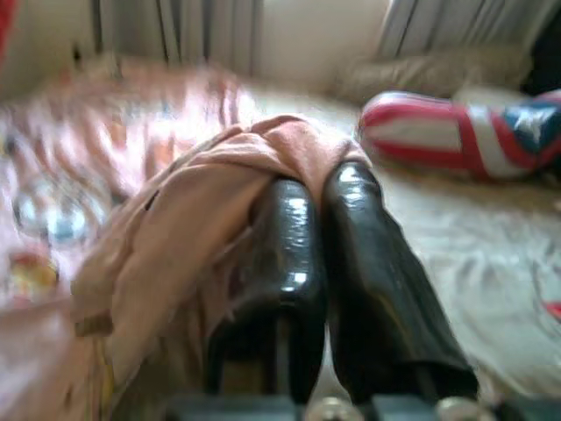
Estimate the camera's range to the point at (527, 299). Measure in millimeters.
=> 533 millimeters
Estimate the camera's range to the point at (516, 193). Measure in millimeters.
=> 872 millimeters
Estimate the camera's range to the point at (56, 228). Measure in millimeters.
=> 548 millimeters
Estimate the camera's range to the point at (282, 174). Measure in millimeters.
=> 88 millimeters
Estimate the camera's range to the point at (507, 294). Measure in millimeters.
=> 538 millimeters
Estimate the camera's range to the point at (69, 183). Measure in millimeters.
=> 647 millimeters
Not the pixel distance, the real one: how far is the point at (56, 228) from the point at (282, 174) (millimeters)?
=> 577 millimeters
Can you tell how far the point at (421, 404) is from the camera (millimeters)?
=> 64 millimeters
